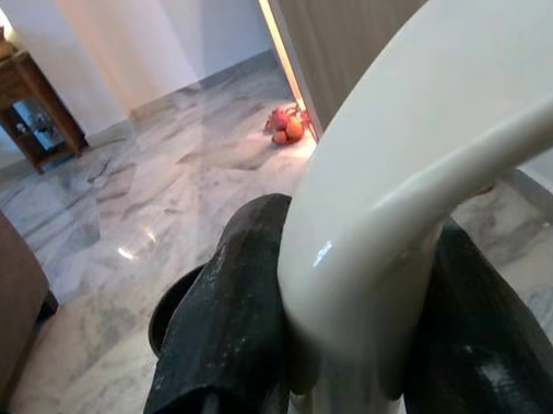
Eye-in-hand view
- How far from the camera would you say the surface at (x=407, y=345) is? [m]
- approx. 0.062 metres
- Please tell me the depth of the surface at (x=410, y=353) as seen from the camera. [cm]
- approx. 6.4 centimetres
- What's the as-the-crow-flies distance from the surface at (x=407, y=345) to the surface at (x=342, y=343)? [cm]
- approx. 1.0 centimetres
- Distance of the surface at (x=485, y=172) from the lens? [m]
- approx. 0.062 metres
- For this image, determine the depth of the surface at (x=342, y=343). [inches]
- approx. 2.3 inches
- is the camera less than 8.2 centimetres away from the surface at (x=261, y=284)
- yes
